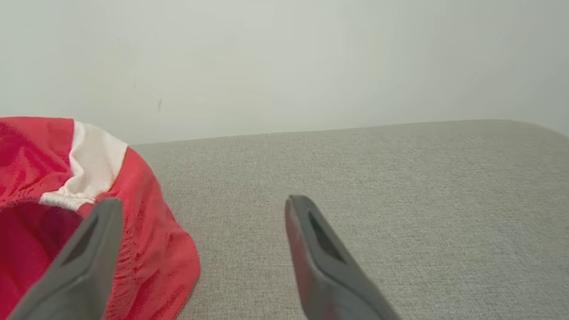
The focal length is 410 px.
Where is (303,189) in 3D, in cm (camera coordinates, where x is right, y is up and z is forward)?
(1.5, -2.6, 36.4)

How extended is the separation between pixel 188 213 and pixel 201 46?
370 millimetres

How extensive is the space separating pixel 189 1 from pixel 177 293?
0.483 metres

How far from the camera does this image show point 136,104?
64.9cm

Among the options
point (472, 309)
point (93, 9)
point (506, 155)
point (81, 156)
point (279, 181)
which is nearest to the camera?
point (81, 156)

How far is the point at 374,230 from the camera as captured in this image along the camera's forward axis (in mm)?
312

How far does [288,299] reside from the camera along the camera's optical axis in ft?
0.819

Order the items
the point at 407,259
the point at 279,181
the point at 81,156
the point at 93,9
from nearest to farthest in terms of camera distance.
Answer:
the point at 81,156
the point at 407,259
the point at 279,181
the point at 93,9

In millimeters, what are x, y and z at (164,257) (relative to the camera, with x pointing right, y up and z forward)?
(-71, -58, 232)

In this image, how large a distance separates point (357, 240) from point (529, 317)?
108 mm

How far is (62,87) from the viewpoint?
62.5 cm

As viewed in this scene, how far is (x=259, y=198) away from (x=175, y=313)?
14.1cm

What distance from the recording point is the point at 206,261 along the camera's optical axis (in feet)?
0.907

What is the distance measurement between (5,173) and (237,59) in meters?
0.480

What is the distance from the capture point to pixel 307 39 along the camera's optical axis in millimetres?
637

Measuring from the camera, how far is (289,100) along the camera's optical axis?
67.2 centimetres

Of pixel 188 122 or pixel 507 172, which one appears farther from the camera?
pixel 188 122

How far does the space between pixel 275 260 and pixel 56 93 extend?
534mm

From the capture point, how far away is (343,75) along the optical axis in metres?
0.664

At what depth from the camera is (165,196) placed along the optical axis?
0.355 m

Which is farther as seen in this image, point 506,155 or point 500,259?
point 506,155

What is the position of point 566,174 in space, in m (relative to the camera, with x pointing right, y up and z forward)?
(0.252, -0.015, 0.406)

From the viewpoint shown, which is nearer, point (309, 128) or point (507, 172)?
point (507, 172)
